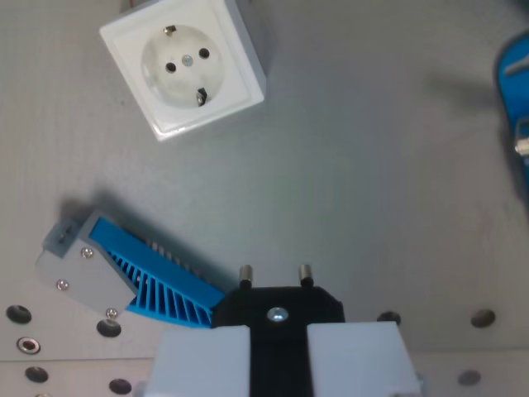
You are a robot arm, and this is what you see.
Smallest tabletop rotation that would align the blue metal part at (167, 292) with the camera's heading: 49°
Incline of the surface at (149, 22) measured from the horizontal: 20°
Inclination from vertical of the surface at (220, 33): 84°
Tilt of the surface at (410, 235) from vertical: 90°
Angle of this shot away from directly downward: 26°
